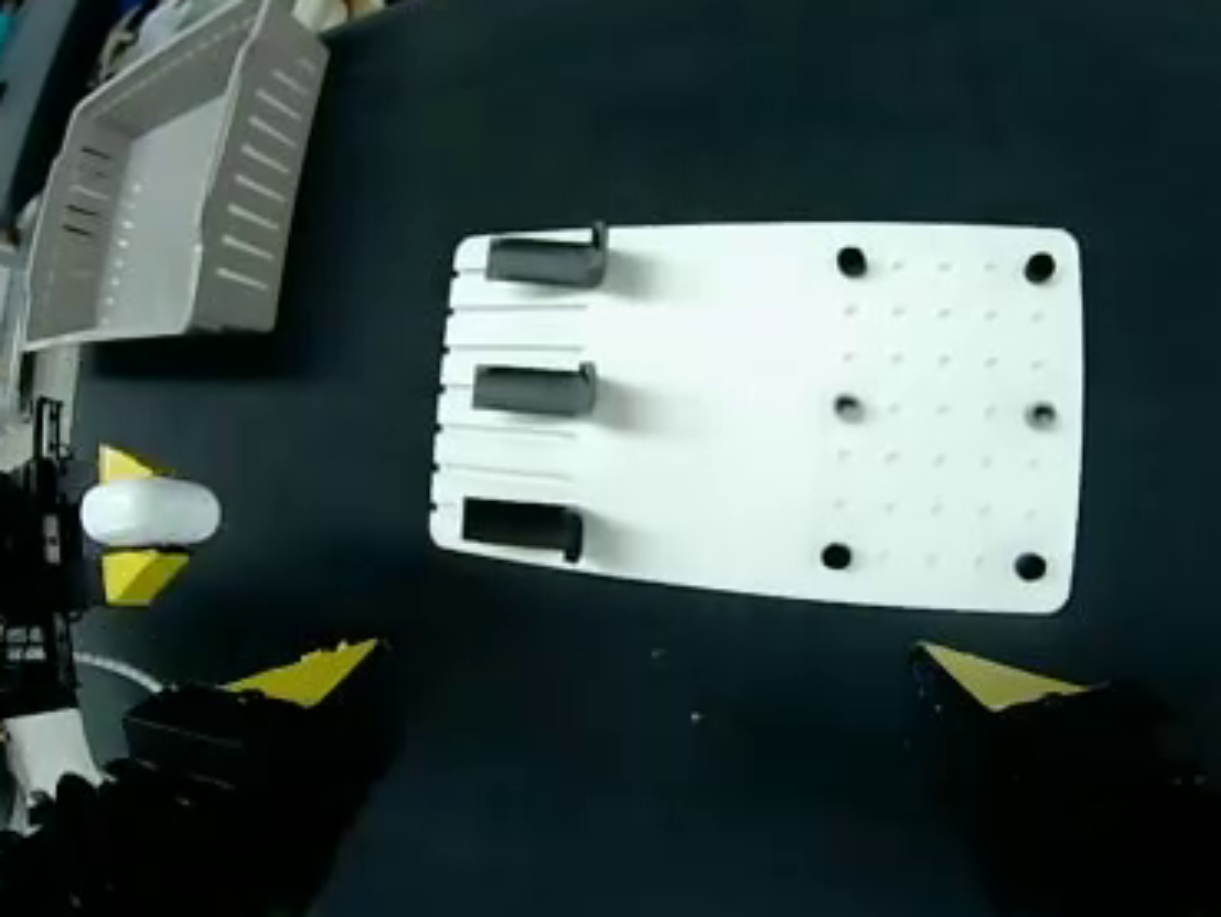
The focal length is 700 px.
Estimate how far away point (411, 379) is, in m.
0.363
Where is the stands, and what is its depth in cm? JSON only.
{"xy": [534, 392], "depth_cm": 29.7}
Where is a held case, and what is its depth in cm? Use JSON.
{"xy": [147, 514], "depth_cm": 19.1}
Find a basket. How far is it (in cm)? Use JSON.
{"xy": [190, 163], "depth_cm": 48.0}
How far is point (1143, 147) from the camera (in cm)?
24.8
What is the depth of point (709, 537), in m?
0.292
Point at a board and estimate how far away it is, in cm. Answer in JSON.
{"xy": [934, 412], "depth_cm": 26.5}
